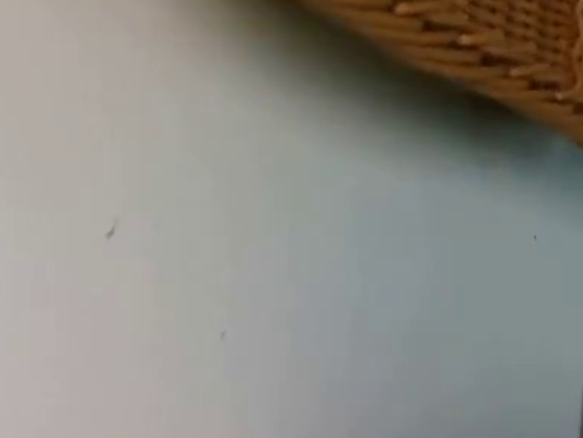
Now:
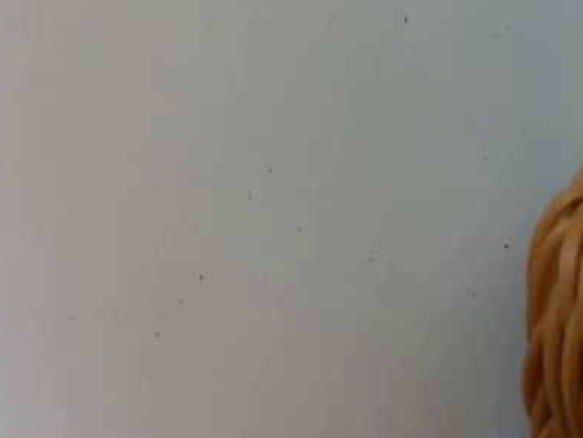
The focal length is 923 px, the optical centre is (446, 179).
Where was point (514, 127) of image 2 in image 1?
out of view
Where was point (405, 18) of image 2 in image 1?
out of view
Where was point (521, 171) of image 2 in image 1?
out of view
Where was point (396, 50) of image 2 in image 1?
out of view
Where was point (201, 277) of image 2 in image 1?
out of view
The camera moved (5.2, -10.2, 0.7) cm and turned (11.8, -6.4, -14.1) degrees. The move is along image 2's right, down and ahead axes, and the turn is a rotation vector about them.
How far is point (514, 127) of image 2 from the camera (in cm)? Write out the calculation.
Match in image 1: out of view, so can't triangulate
Depth by eye ≈ 34.8 cm
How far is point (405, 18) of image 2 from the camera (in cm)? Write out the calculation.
Match in image 1: out of view, so can't triangulate
Depth by eye ≈ 30.5 cm
